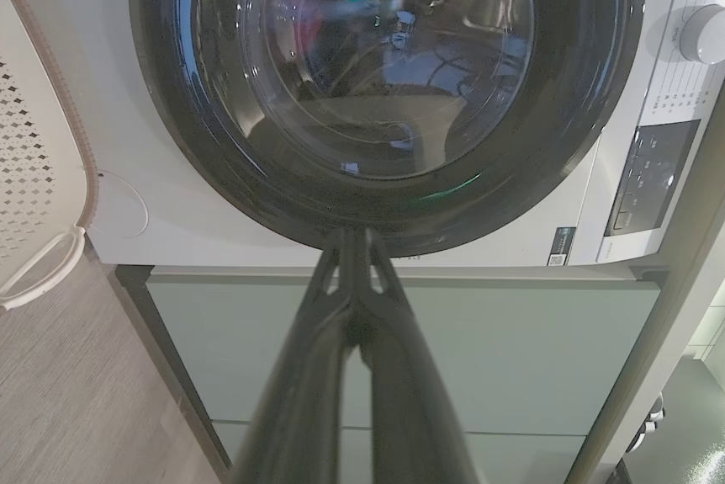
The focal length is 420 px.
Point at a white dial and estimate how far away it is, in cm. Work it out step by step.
Position in the image: (709, 34)
Opposite edges: (705, 64), (715, 4)
Size in pixels = √((715 − 705)² + (64 − 4)²) = 61 px
Physical size ≈ 5.6 cm
Distance from the camera = focal length × physical size / size in pixels = 420 × 5.6 / 61 = 38.6 cm
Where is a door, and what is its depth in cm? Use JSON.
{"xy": [207, 150], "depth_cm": 46.2}
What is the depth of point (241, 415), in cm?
83.5
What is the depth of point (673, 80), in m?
0.433
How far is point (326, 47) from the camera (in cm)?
45.9
